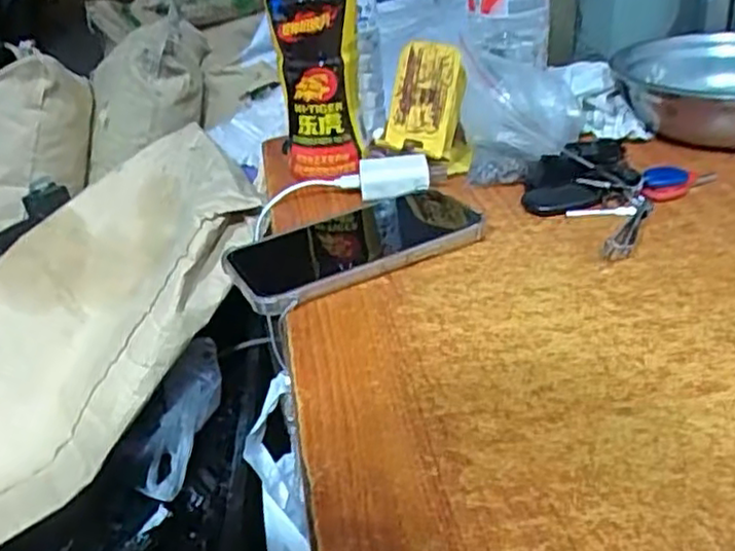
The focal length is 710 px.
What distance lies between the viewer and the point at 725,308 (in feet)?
1.26

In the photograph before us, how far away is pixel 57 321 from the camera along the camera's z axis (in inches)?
30.35

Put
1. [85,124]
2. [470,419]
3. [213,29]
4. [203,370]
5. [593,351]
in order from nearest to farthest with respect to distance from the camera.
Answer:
[470,419]
[593,351]
[203,370]
[85,124]
[213,29]

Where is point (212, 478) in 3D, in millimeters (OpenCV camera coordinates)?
(-171, 224, 785)

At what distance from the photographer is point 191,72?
1414 millimetres

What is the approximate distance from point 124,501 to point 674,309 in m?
0.59

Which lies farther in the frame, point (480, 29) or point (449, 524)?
point (480, 29)

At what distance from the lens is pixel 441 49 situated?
0.55m

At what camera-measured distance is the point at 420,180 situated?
0.53 m

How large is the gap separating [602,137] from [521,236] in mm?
186

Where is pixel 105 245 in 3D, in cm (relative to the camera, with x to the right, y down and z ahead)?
(-29.9, -3.5, 81.2)

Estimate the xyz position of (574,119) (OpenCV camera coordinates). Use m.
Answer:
(0.155, -0.116, 0.532)

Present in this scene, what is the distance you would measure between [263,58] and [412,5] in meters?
0.35

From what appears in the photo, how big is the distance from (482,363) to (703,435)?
107mm

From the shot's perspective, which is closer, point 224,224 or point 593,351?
point 593,351

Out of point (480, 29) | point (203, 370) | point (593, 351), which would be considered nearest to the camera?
point (593, 351)

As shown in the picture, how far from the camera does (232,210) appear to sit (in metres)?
0.71

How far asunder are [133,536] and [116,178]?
1.330 ft

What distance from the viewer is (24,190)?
138.2 cm

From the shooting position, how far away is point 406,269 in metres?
0.45

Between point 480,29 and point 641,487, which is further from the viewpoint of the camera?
point 480,29

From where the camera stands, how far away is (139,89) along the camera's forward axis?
4.386 feet

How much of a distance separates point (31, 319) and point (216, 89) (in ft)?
2.57
